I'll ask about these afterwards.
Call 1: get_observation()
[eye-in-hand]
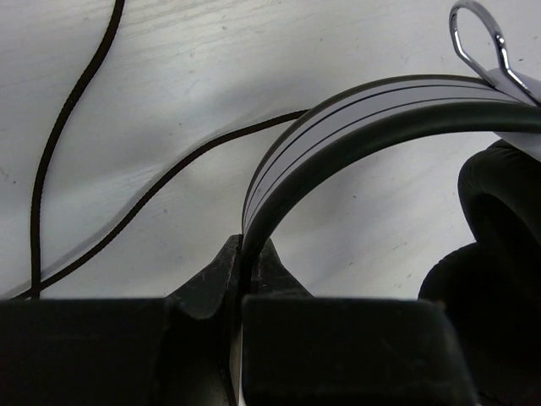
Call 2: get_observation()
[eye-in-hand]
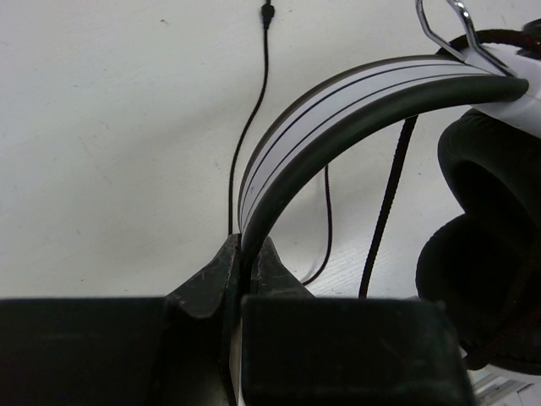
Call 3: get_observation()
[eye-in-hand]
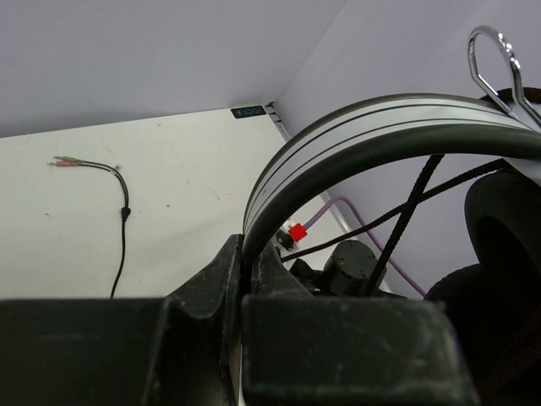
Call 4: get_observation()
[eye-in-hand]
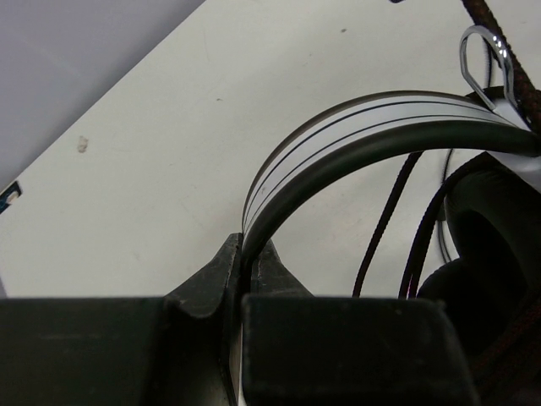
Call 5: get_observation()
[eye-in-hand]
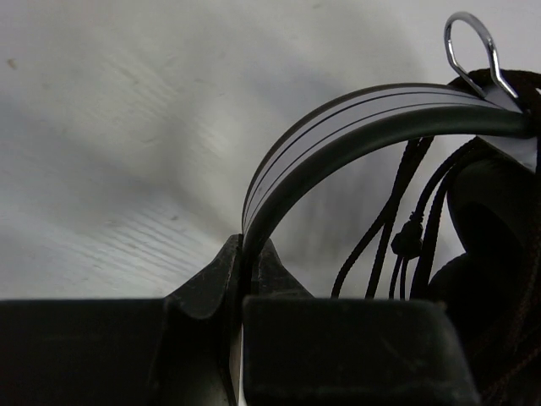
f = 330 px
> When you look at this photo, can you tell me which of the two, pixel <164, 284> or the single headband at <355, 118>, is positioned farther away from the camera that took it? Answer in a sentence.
Pixel <164, 284> lies farther out.
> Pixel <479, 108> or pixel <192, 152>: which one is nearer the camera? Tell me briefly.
Pixel <479, 108>, I think.
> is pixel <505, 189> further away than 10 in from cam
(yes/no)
No.
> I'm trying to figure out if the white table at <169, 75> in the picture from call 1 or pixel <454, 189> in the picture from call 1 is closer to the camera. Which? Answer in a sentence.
The white table at <169, 75> in the picture from call 1 is nearer the lens.
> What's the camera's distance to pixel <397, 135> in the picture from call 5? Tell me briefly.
Approximately 3.6 in.
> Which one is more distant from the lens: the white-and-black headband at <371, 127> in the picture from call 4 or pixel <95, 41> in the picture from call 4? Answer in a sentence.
That would be pixel <95, 41> in the picture from call 4.
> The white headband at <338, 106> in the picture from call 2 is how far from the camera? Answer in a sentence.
That's 4.1 in.
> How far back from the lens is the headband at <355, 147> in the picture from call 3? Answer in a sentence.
It's about 3.6 in away.
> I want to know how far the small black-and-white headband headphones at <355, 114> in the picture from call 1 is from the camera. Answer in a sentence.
That's 3.9 in.
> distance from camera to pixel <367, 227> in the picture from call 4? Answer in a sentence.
The camera is 16.4 in from pixel <367, 227> in the picture from call 4.
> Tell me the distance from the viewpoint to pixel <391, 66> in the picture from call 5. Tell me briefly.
Maybe 9.4 in.
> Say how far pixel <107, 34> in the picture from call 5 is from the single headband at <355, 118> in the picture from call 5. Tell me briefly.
Looks like 4.7 in.
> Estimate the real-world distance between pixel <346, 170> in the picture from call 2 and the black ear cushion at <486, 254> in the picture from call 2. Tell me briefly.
About 8.8 in, straight-line.
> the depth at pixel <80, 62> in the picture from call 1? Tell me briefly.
About 6.8 in from the camera.
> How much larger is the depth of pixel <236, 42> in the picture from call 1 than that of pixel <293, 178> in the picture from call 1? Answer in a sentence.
The gap is 4.0 in.
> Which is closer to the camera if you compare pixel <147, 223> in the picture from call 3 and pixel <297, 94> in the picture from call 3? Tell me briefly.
Pixel <147, 223> in the picture from call 3, I think.
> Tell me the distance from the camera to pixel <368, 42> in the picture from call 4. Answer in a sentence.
It's roughly 17.9 in from the lens.
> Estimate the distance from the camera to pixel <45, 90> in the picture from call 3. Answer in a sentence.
The depth is 22.0 in.
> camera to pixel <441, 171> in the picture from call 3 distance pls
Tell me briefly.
About 27.7 in.
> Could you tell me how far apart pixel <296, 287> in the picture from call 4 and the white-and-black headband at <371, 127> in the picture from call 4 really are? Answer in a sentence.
That's roughly 2.0 in.
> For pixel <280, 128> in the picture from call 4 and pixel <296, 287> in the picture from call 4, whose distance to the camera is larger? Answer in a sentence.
Pixel <280, 128> in the picture from call 4 is further.
